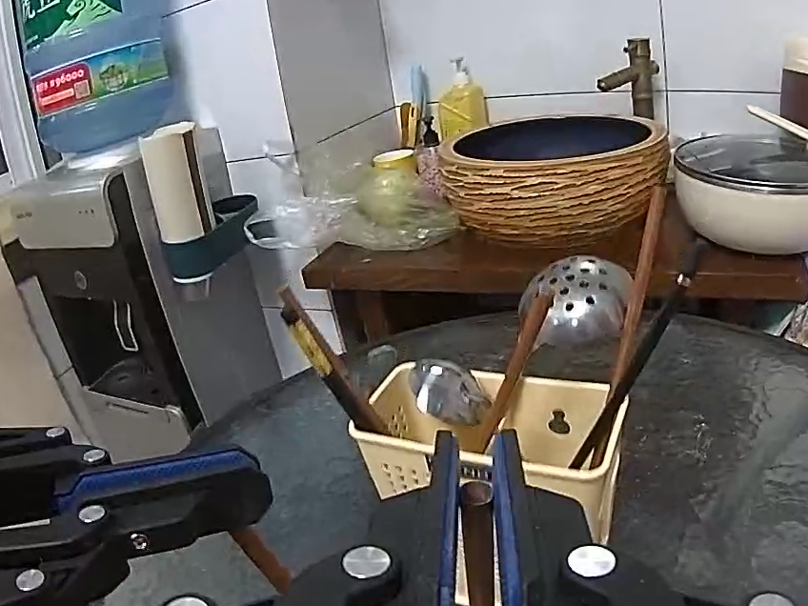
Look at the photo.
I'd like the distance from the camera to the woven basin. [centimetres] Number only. 80.3
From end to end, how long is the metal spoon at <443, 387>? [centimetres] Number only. 4.9
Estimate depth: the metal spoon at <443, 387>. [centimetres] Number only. 32.9
